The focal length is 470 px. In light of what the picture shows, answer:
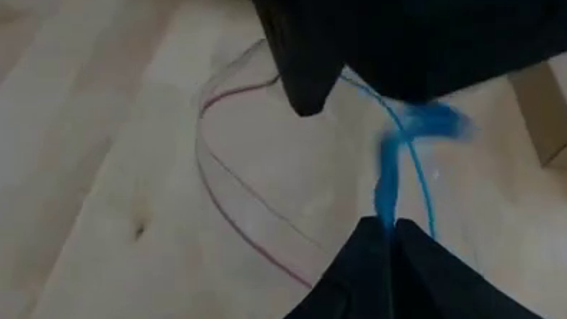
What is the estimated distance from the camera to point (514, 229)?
0.33 meters

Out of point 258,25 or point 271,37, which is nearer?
point 271,37

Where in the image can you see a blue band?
[387, 170]

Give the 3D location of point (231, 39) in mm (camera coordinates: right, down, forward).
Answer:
(-43, -103, 406)

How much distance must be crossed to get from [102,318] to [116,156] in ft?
0.35

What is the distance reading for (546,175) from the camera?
1.208 feet

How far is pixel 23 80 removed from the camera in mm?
350

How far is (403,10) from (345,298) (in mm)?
48

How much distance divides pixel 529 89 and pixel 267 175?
25.3 cm

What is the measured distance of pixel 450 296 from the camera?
65 mm

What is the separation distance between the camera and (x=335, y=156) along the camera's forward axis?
1.152ft

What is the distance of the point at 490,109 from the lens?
1.324 feet

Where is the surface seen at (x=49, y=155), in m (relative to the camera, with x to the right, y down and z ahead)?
(-0.149, -0.003, 0.318)

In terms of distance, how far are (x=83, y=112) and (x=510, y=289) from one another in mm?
321

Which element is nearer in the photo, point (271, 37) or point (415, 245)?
point (415, 245)

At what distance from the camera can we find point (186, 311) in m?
0.27

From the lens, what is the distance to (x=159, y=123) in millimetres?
345

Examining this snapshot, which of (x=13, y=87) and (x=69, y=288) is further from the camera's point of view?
(x=13, y=87)
